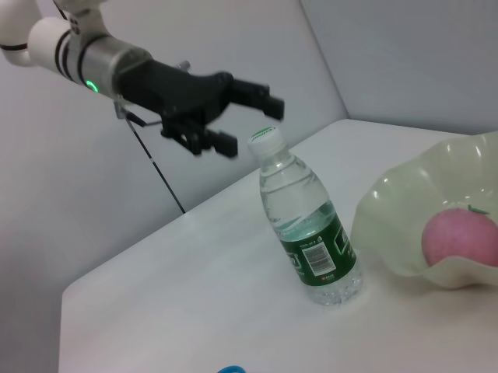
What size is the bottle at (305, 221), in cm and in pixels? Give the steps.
Actual span ≈ 18.1 cm
Edges: (258, 131), (347, 300)
Span in the image = sqrt((347 - 258)^2 + (300 - 131)^2) = 191 px
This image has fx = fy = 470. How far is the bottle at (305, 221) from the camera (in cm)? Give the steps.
Depth = focal length * actual span / span in the image = 470 * 18.1 / 191 = 44.5 cm
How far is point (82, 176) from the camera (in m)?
0.804
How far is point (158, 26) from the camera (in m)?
0.788
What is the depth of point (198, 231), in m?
0.755
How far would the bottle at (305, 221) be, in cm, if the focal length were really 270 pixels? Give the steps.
Depth = focal length * actual span / span in the image = 270 * 18.1 / 191 = 25.6 cm
